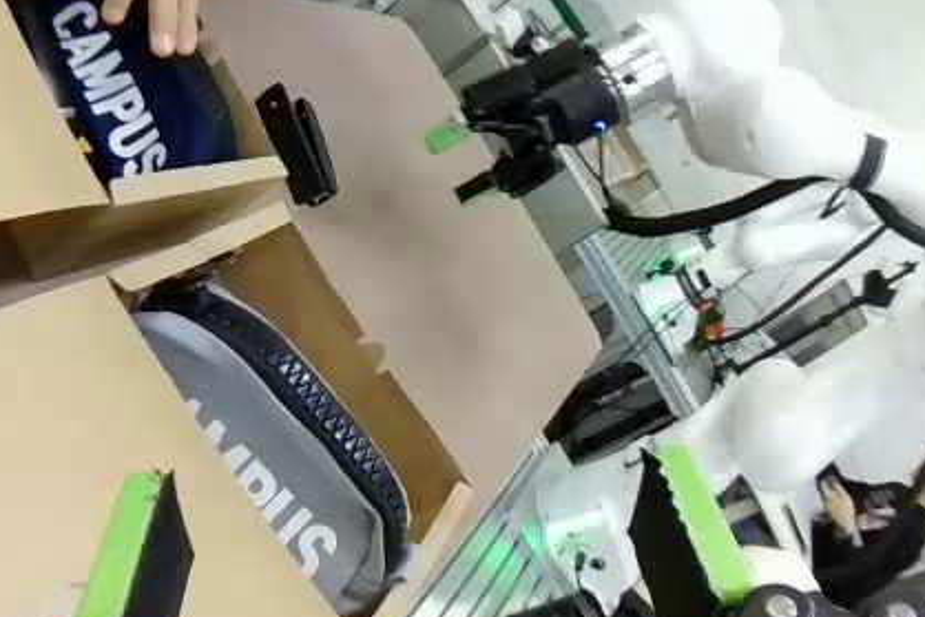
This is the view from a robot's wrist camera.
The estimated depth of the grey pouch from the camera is 396 millimeters.
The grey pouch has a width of 65 millimeters.
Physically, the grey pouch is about 191 millimeters in length.
